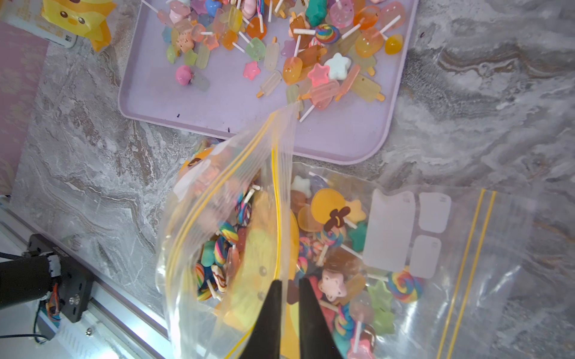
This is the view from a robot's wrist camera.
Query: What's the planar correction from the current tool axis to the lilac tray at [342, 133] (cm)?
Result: Right: 5.1 cm, up: 3.5 cm
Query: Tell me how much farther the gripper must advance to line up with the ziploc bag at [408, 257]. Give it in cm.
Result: Approx. 3.9 cm
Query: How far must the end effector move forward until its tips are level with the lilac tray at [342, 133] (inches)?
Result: Approx. 5.0 in
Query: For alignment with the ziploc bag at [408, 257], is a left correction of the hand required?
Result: No
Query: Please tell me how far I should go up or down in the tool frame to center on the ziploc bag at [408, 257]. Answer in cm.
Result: Down: 2.1 cm
